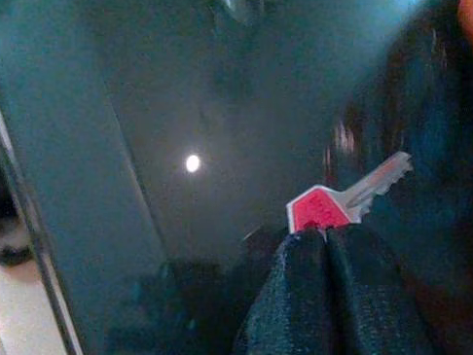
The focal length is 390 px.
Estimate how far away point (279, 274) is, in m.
0.074
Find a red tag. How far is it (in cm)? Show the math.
Position in the image: (315, 209)
Edge pixels: (288, 211), (338, 205)
Size in the image = √((338 - 288)² + (211 - 205)²) = 50 px
Actual size ≈ 1.6 cm
Distance from the camera = focal length · actual size / size in the image = 390 · 1.6 / 50 = 12.5 cm
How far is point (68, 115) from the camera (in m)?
0.160
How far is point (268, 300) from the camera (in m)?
0.070
